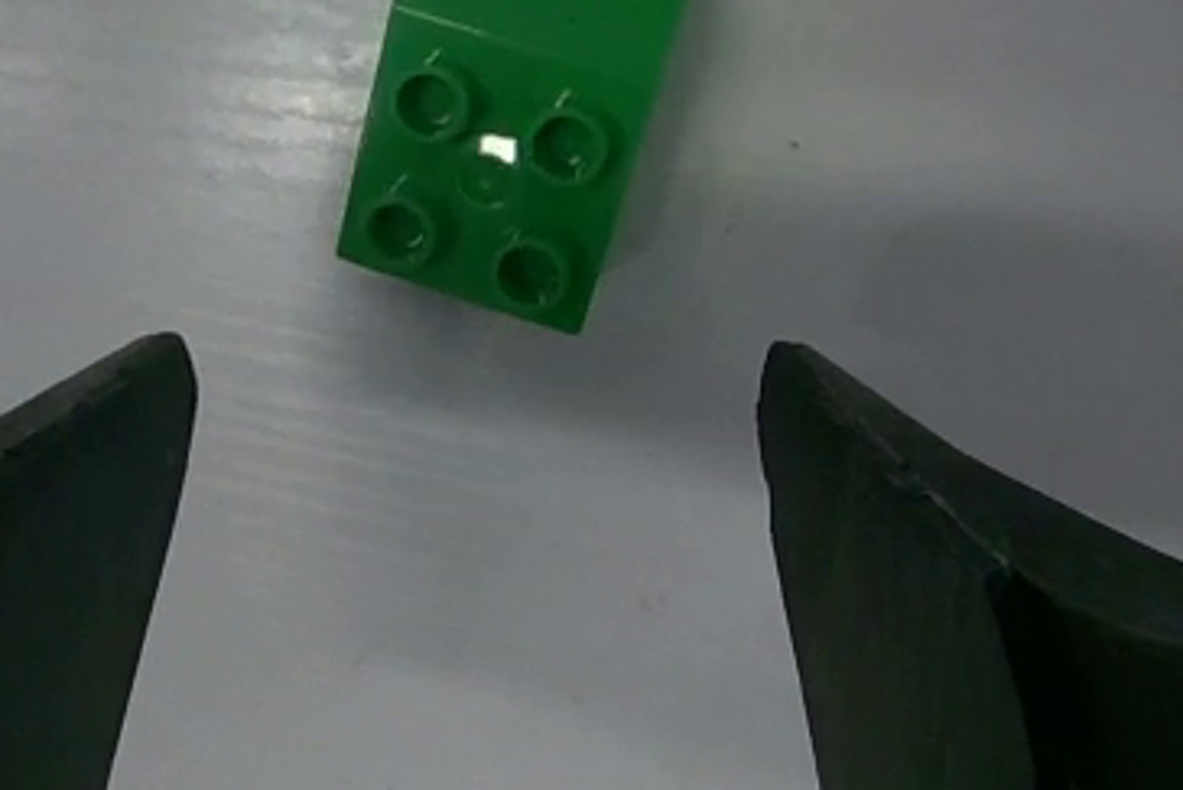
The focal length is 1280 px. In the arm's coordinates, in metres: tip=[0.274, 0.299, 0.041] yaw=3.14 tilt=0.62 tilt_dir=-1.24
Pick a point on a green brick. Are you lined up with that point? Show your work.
Green brick: at (515, 144)
Where the gripper would land if it went straight down: (522, 297)
Gap right in the picture ≈ 0.004 m
Gap up in the picture ≈ 0.026 m
Picture right, in the arm's axes = (cos(yaw), sin(yaw)) = (cos(3.14), sin(3.14)) = (-1.000, 0.002)
Picture up, in the arm's axes = (-sin(yaw), cos(yaw)) = (-0.002, -1.000)
Move = gap right · picture right + gap up · picture up = 0.004 · (-1.000, 0.002) + 0.026 · (-0.002, -1.000) = (-0.004, -0.026) m
Goal = tip + move = (0.274, 0.299) + (-0.004, -0.026) = (0.270, 0.273) m
Distance to move = √((-0.004)² + (-0.026)²) = 0.026 m
Lined up (within 0.02 m)? 0.026 ≥ 0.02, so no
